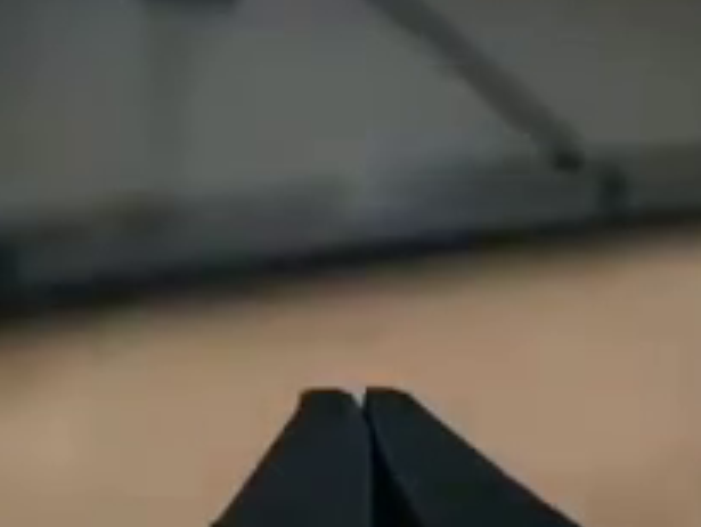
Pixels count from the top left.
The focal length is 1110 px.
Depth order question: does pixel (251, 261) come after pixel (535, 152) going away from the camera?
No
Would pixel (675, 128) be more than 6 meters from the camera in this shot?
No
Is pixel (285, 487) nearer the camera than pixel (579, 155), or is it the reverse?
Pixel (285, 487)
